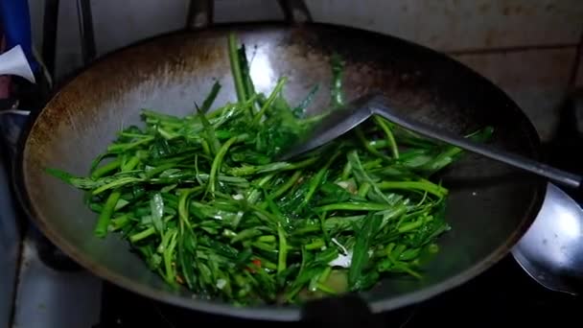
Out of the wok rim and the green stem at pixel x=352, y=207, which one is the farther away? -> The green stem lies farther out.
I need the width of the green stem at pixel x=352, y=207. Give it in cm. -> It's about 0.6cm across.
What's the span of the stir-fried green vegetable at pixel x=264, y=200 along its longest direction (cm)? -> Around 29.1cm, longest side.
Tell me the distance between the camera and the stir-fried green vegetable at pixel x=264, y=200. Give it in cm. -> It's about 78.5cm away.
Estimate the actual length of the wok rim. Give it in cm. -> Around 32.9cm long.
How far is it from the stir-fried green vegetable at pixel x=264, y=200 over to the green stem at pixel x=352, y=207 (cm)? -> My estimate is 6.5cm.
